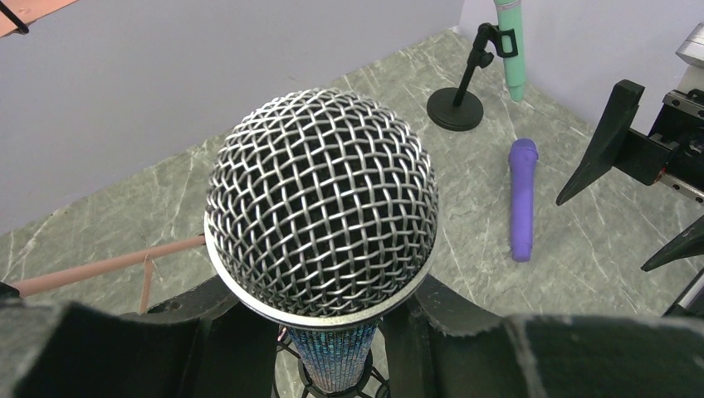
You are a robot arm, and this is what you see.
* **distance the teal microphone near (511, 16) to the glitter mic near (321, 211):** 60.7 cm.
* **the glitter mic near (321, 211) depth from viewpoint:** 7.2 cm.
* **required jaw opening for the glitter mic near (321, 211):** 5.4 cm.
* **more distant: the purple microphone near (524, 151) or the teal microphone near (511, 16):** The purple microphone.
